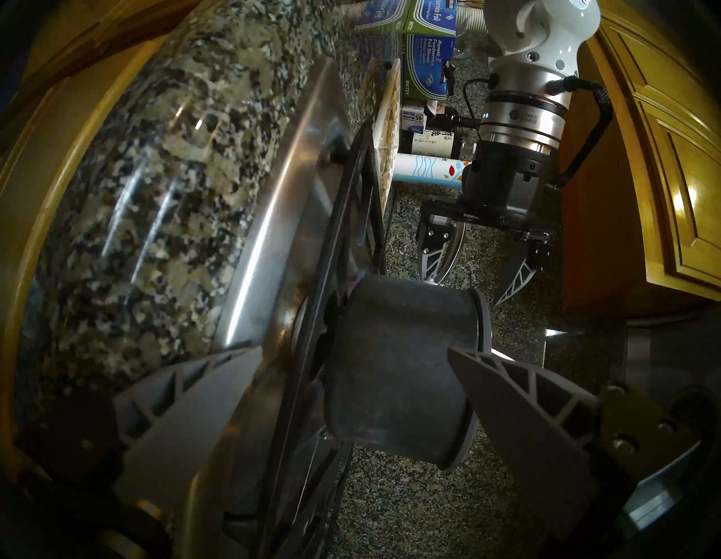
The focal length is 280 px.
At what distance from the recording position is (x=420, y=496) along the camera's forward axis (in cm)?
54.7

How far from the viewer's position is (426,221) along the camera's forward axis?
0.260m

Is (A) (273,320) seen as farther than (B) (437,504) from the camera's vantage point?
No

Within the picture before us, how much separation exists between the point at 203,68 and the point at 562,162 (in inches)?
35.88

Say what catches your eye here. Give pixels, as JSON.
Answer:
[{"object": "long silver pot handle", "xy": [452, 254]}]

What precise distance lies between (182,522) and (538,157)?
330mm

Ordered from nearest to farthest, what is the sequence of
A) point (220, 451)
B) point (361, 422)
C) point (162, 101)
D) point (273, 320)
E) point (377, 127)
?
point (162, 101), point (220, 451), point (273, 320), point (361, 422), point (377, 127)

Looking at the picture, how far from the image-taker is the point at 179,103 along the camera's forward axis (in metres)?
0.082

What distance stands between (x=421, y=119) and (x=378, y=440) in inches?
25.43

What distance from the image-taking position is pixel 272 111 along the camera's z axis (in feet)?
0.407

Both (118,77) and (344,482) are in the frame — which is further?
(344,482)

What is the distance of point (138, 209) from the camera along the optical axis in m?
0.075

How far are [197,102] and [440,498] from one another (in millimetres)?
755

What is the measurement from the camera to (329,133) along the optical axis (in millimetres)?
182

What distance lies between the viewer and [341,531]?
21.45 inches

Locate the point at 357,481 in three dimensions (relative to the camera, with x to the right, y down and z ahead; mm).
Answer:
(5, 464, 575)

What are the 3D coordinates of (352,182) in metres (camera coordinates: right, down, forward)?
(-0.002, -0.059, 0.167)

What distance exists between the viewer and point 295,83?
13.7 cm
